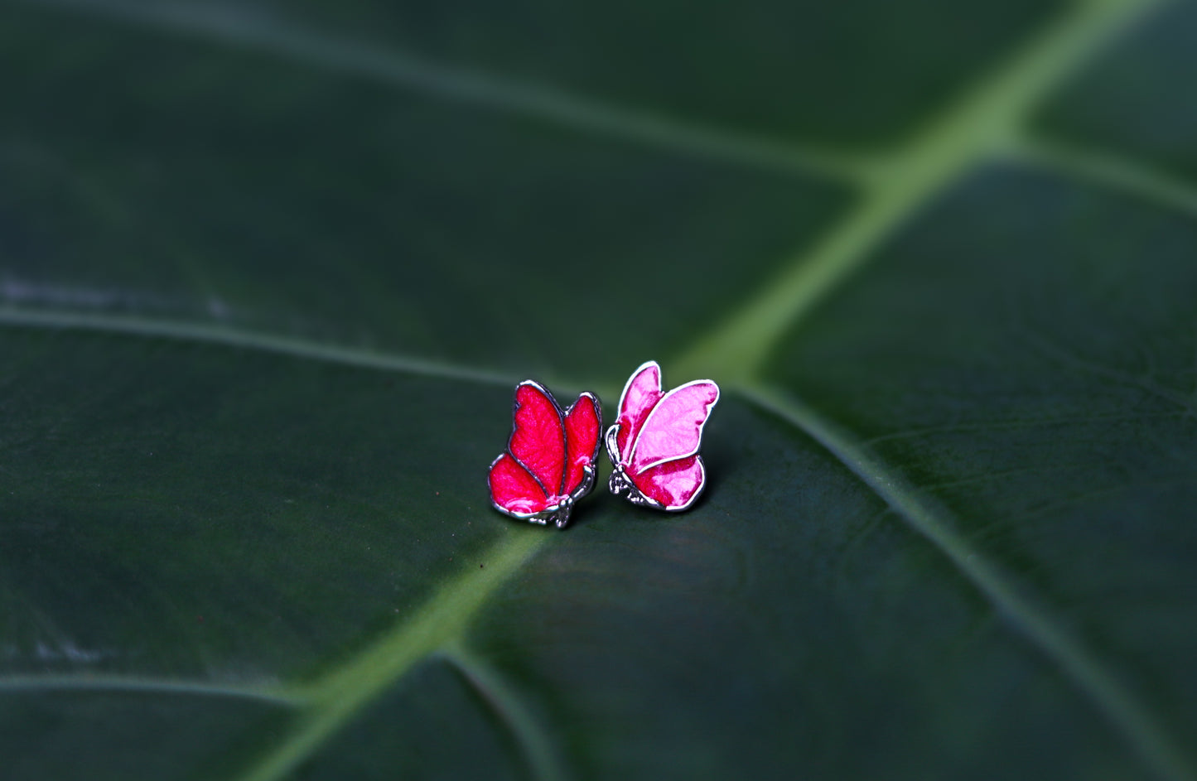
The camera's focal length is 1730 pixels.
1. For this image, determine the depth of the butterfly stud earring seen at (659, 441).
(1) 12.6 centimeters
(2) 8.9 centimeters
(1) 12.6 centimeters
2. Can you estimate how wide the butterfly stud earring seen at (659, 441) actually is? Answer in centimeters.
0.7 centimeters
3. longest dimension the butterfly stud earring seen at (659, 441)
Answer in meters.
0.011 meters
